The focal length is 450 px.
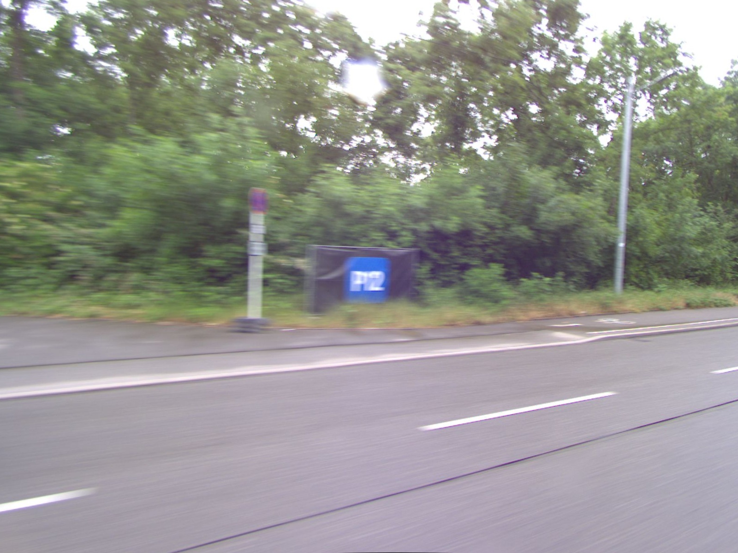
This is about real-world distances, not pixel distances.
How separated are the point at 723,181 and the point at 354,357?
30739 mm

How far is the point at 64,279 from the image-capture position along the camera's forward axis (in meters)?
13.5

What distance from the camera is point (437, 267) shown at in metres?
15.1

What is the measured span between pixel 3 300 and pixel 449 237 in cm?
1274

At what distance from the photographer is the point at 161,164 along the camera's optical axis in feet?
36.3

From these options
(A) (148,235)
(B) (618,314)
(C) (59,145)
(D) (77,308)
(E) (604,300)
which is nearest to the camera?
(D) (77,308)

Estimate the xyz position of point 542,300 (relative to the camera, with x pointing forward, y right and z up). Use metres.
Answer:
(14.76, 5.77, -0.75)

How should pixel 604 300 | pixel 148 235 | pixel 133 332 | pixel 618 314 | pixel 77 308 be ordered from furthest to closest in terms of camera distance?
1. pixel 604 300
2. pixel 618 314
3. pixel 148 235
4. pixel 77 308
5. pixel 133 332

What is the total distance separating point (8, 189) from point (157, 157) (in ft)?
22.6

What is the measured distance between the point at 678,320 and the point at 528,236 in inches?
210

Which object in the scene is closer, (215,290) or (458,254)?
(215,290)

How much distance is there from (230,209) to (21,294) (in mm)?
5814

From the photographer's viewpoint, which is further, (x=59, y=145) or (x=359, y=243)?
(x=59, y=145)

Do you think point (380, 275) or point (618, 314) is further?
point (618, 314)

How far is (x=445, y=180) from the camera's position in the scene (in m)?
14.0

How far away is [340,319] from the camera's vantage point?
1163cm

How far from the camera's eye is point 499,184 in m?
16.7

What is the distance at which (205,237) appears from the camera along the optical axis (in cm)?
1349

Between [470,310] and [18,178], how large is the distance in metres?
13.8

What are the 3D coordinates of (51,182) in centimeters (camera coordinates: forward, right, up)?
(1471, -975, 278)

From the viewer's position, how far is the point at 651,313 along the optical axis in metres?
15.6

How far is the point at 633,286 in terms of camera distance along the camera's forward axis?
19846mm

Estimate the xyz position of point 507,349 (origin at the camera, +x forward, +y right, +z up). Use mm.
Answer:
(9145, 2838, -1435)
